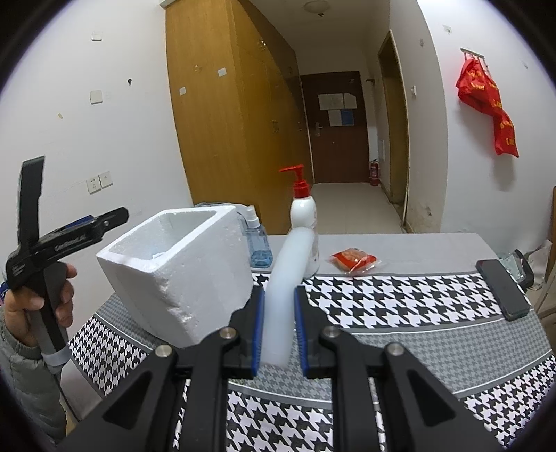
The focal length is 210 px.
Report the depth value at the point at (409, 305). [meters] Leave out the unit.
=> 0.28
2 meters — is the point at (250, 88) closer than that to the camera? Return a boolean.
=> true
Find the depth of the point at (255, 107). [meters] Leave out the unit.
=> 1.42
The point at (302, 251) vs the point at (348, 296), which is nearer the lens?
=> point at (302, 251)
What's the as-the-crow-flies distance from the point at (302, 251) to the point at (405, 224), in meters? Leave out the unit.
=> 2.20
Let me know whether the point at (405, 224) is farther from the camera than 4 meters. Return a boolean.
=> false
